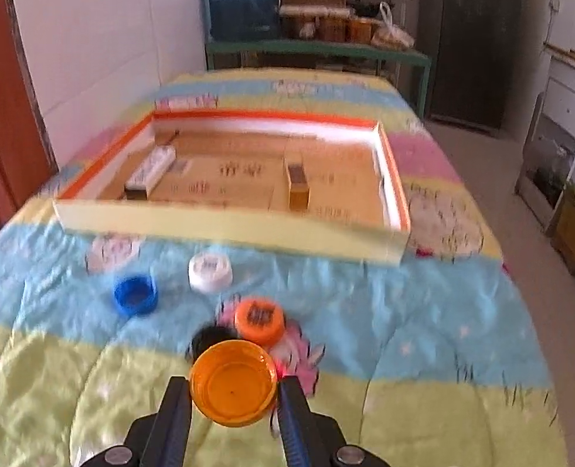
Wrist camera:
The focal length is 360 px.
What distance is the white box at x=150, y=170 from the camera at (mm)? Answer in JSON.

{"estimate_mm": 345}

How far is the shallow cardboard tray at x=99, y=219 from where the picture was taken (mm)? Answer in JSON.

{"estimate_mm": 276}

What's the spatial distance between the tan box at x=297, y=185 and the orange bottle cap at x=234, y=381 (mm)? Answer in JSON.

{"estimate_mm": 222}

What depth would a depth sensor at the camera report for the orange bottle cap at x=234, y=381 (mm)? Answer in JSON.

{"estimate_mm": 113}

What distance separates the tan box at x=297, y=185 from the camera (mm)? Answer in JSON.

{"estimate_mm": 314}

Say the depth of the surface at x=258, y=84. Answer in mm. Answer in JSON.

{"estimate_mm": 679}

Measure the straight-line distance from the shallow cardboard tray at x=99, y=219 to the white box at x=150, y=170. Answer in mm. Answer in JSON.

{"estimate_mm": 88}

Would you say the surface at x=252, y=357 sits under 300 millimeters away from the camera? Answer in JSON.

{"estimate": true}

